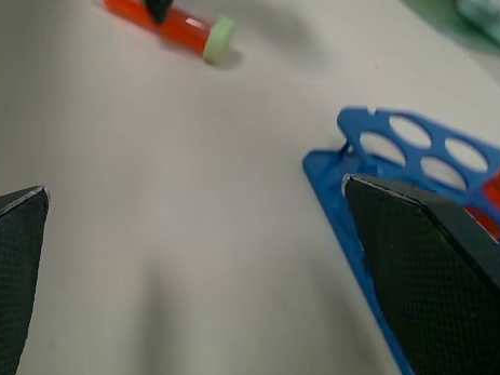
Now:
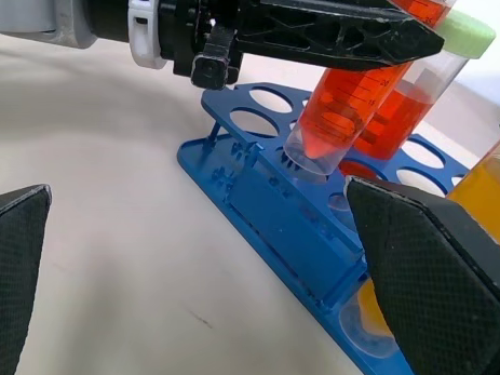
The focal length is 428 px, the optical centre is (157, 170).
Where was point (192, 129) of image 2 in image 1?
[325, 140]
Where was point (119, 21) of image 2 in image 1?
moved
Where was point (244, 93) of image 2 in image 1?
[384, 118]
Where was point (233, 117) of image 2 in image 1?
[363, 137]
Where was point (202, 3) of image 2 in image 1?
moved
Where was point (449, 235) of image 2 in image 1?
on the gripper
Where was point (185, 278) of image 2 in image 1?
[278, 266]
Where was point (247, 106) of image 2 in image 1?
[382, 130]
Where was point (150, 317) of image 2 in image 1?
[239, 286]
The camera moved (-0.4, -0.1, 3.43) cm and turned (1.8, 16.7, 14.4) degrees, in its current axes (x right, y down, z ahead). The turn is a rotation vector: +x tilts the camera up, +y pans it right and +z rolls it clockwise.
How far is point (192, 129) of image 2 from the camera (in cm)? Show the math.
Match in image 1: (325, 140)
Lens distortion: small
Without the rotation = (325, 140) rotated by (-1.8, -16.7, -14.4) degrees = (183, 132)
Parallax in x = 183 - 192 = -9 px, too small to triangulate
Depth ~ 28.1 cm
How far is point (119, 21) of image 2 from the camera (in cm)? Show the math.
Match in image 1: it moved, so can't triangulate
Depth ~ 17.1 cm
